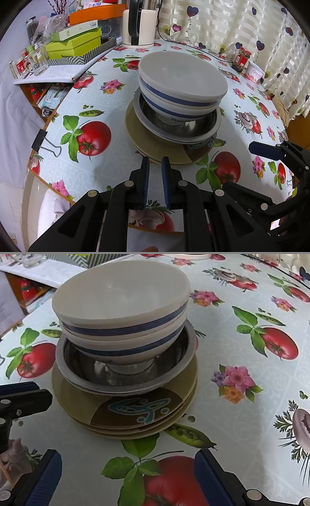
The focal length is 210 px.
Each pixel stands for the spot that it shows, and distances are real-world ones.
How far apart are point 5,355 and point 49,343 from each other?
8.1 centimetres

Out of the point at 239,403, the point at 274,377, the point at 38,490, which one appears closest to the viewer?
the point at 38,490

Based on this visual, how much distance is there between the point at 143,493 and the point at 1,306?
114.5 cm

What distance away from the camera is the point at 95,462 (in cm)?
17.6

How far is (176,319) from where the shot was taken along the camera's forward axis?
0.470ft

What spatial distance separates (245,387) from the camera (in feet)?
0.739

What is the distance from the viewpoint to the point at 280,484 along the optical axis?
159 mm

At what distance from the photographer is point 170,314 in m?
0.133

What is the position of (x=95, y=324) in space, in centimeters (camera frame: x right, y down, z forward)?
(-3.5, -3.4, 12.2)

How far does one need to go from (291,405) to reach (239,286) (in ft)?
0.895

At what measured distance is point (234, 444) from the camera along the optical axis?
0.186m

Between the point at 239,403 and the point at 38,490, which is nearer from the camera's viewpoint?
the point at 38,490

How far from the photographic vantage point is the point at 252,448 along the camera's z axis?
0.182m

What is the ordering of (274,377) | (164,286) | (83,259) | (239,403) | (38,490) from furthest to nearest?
(83,259) > (274,377) > (239,403) > (164,286) > (38,490)

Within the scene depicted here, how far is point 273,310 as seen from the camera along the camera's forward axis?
328 mm

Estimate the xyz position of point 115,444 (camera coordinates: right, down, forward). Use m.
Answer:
(-0.036, 0.060, 0.187)

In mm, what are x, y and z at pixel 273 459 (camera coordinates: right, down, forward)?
(120, 75, 174)

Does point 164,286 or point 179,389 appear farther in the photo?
point 179,389

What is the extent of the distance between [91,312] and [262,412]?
0.196 meters

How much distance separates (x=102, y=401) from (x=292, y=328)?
32.6cm

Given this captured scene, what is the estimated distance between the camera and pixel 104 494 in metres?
0.158

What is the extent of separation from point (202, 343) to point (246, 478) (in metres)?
0.171

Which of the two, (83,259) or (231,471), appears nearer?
(231,471)
